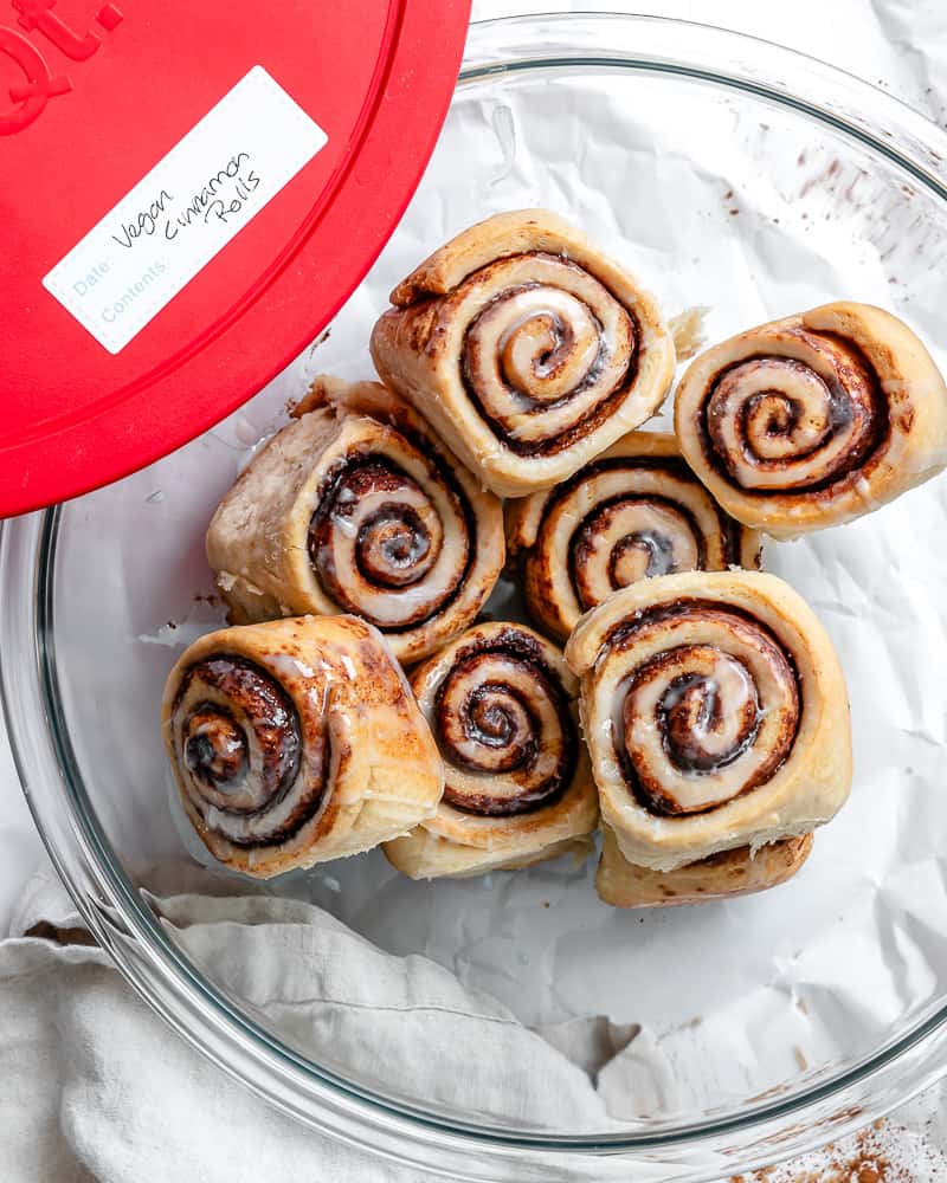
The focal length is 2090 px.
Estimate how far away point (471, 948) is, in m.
0.603
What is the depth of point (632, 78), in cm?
61.8
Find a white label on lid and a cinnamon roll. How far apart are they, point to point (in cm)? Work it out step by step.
White label on lid: at (185, 211), depth ≈ 49.0 cm
Cinnamon roll: at (710, 716), depth ≈ 52.3 cm
Offset in the image plane ≈ 17.5 cm
Depth offset = 52.3 - 49.0 = 3.3 cm
Distance = √(offset in the image plane² + depth offset²) = √(17.5² + 3.3²) = 17.8 cm
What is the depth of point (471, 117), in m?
0.620
